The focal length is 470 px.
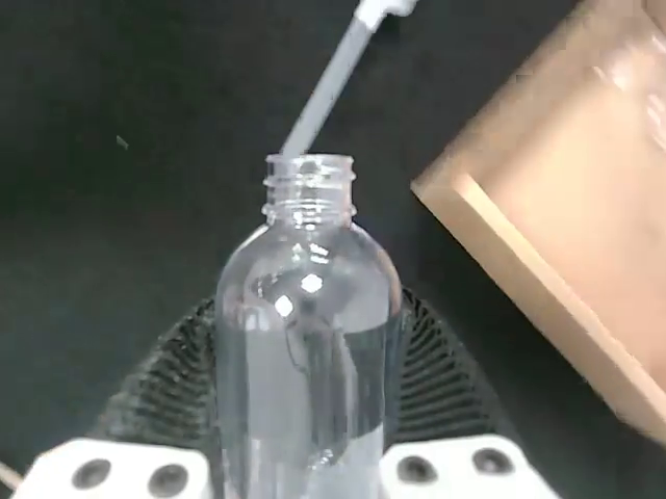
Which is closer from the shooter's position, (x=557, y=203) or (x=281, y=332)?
(x=281, y=332)

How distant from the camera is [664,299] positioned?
0.806 feet

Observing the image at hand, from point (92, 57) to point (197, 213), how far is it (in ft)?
0.256

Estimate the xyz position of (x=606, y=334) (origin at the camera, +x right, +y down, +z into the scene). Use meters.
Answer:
(0.112, 0.037, 0.190)

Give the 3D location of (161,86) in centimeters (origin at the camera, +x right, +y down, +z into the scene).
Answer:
(-7.1, -6.7, 20.5)

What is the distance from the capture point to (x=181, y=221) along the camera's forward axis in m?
0.209

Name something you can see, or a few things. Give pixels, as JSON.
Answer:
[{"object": "clear open bottle", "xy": [307, 282]}]

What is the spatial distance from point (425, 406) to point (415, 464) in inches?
0.55

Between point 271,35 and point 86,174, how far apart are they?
0.328ft

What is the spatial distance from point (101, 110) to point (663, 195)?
0.901ft

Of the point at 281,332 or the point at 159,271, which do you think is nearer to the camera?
the point at 281,332

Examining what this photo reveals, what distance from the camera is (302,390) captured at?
0.100m

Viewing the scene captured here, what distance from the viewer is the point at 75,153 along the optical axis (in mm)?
202

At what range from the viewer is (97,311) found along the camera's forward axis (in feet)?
0.677

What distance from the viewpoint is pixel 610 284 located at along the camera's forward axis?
241 mm

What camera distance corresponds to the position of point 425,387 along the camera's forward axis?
9.5 cm

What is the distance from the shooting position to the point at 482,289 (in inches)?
9.02

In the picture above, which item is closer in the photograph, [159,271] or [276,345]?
[276,345]
